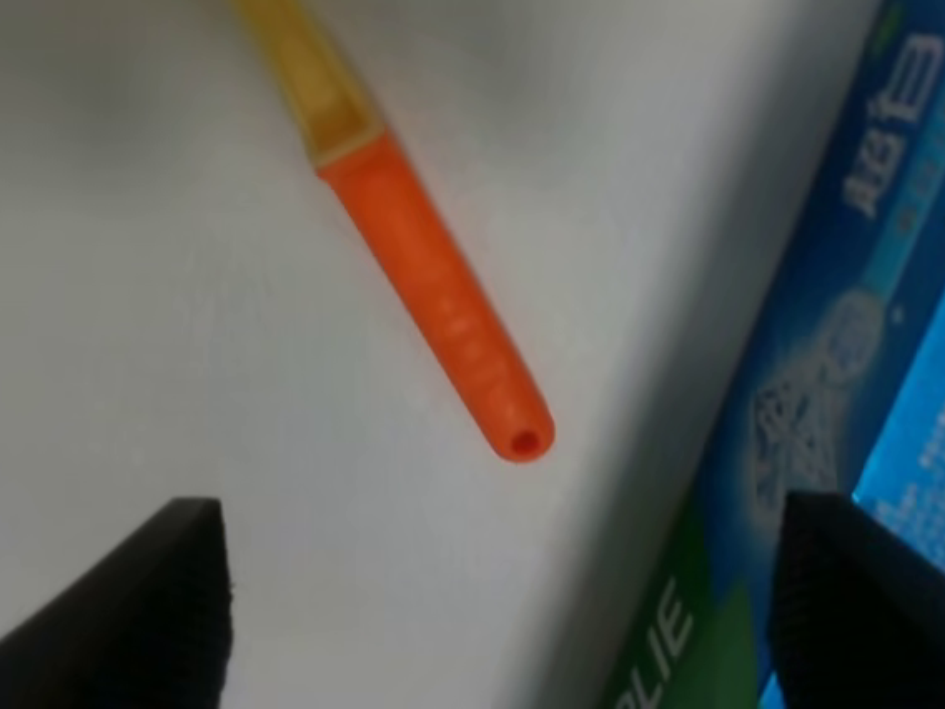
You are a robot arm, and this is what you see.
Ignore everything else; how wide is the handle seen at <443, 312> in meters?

approximately 0.014 m

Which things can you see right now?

An orange and yellow handle-like object, blue and green printed packaging, a pale surface and my two dark gripper tips.

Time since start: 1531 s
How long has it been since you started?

1531 seconds

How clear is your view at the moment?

It's rather blurry and dimly lit, with soft edges throughout.

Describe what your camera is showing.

An orange and yellow stick-like object with a small hole in its rounded end lies on a pale surface, beside blue and green printed packaging and between two dark gripper tips.

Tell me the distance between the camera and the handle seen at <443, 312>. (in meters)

approximately 0.193 m

